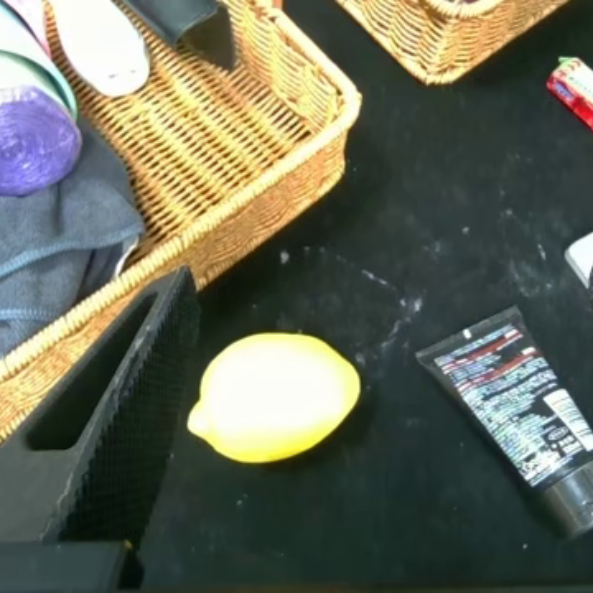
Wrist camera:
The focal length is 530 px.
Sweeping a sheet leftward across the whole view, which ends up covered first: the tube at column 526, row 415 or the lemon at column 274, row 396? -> The tube
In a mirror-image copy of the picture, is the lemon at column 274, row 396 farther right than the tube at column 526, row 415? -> Yes
